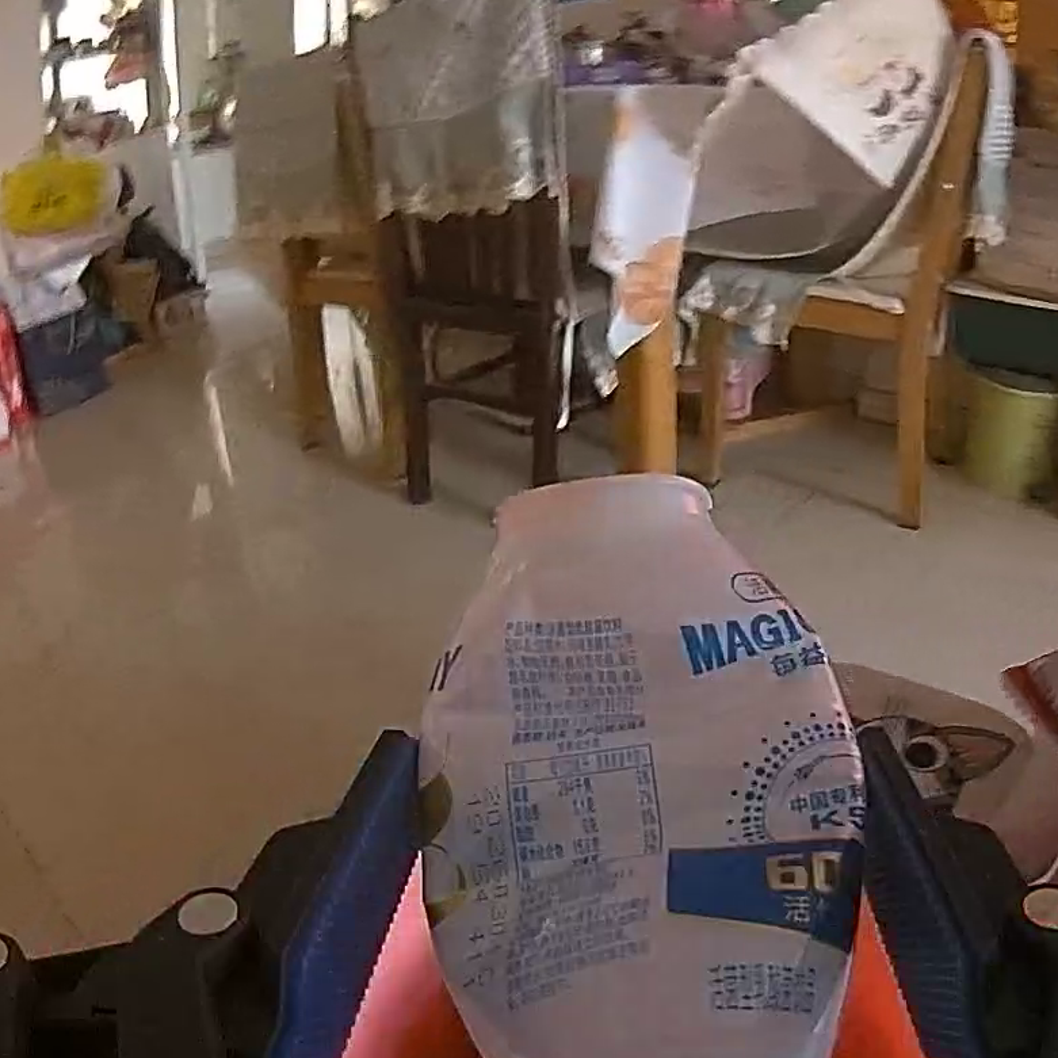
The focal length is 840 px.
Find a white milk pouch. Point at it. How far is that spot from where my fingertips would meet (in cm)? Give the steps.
Where the fingertips would meet: at (641, 753), depth ≈ 13.1 cm
White milk pouch: at (638, 833), depth ≈ 9.6 cm
Forward = object depth - fingertip depth = 9.6 - 13.1 = -3.5 cm
Right of the fingertips ≈ 0.0 cm
Down from the fingertips ≈ 0.1 cm
Distance = √(forward² + right² + down²) = √((-3.5)² + 0.0² + 0.1²) = 3.5 cm
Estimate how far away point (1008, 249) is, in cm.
147.2
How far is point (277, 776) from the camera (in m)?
0.980
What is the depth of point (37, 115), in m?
2.054
